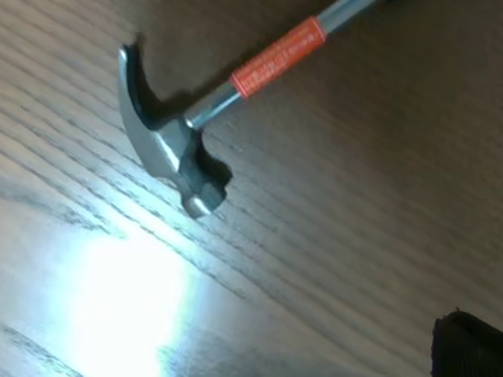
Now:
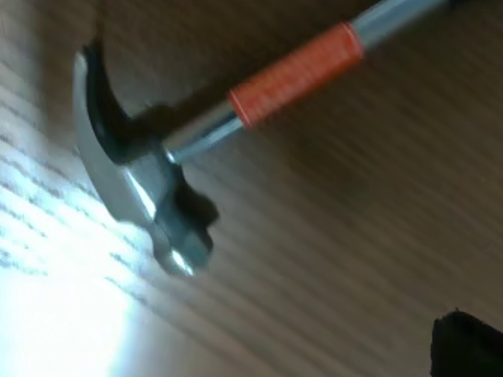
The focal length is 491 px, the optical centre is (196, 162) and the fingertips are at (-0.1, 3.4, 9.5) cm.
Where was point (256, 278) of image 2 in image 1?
[265, 228]
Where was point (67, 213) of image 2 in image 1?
[116, 178]
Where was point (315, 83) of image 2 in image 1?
[290, 60]
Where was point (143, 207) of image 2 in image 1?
[170, 161]
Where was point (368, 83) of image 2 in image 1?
[340, 64]
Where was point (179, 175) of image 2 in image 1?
[198, 139]
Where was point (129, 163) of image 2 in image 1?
[159, 129]
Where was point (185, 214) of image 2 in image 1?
[204, 170]
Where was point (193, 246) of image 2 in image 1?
[209, 192]
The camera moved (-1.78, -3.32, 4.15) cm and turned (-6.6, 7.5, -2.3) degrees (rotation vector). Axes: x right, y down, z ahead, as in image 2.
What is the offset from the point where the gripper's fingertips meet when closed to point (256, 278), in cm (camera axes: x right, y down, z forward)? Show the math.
Match in image 1: (265, 228)
Lens distortion: small
With the camera's turn undone = (265, 228) rotated by (6.6, -7.5, 2.3) degrees = (198, 172)
Parallax in y = 172 - 278 = -106 px
Pixels from centre = 172 - 162 = 10 px
Depth = (focal length * move down - pixels from centre * move ahead) / parallax = (491 * (-3.32) - 10 * 4.15) / (-106) = (-1630.12 - 41.5) / (-106) = -1671.62 / (-106) = 15.8 cm
Right of the camera = (x - centre x) * depth / focal length = (256 - 196) * 15.8 / 491 = 1.9 cm
Down from the camera = (y - centre y) * depth / focal length = (278 - 162) * 15.8 / 491 = 3.7 cm
Offset = (right, down, depth) - fingertips = (1.9, 3.7, 15.8) - (-0.1, 3.4, 9.5) = (2.0, 0.3, 6.3) cm
Between the fingers? no
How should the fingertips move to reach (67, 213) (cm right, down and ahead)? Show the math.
Match in image 1: (116, 178)
Lens distortion: small
With the camera's turn undone = (116, 178) rotated by (6.6, -7.5, 2.3) degrees = (48, 116)
Parallax in y = 116 - 213 = -97 px
Pixels from centre = 116 - 162 = -46 px
Depth = (focal length * move down - pixels from centre * move ahead) / parallax = (491 * (-3.32) - (-46) * 4.15) / (-97) = (-1630.12 - (-190.9)) / (-97) = -1439.22 / (-97) = 14.8 cm
Right of the camera = (x - centre x) * depth / focal length = (67 - 196) * 14.8 / 491 = -3.9 cm
Down from the camera = (y - centre y) * depth / focal length = (213 - 162) * 14.8 / 491 = 1.5 cm
Offset = (right, down, depth) - fingertips = (-3.9, 1.5, 14.8) - (-0.1, 3.4, 9.5) = (-3.8, -1.9, 5.3) cm
Between the fingers? no
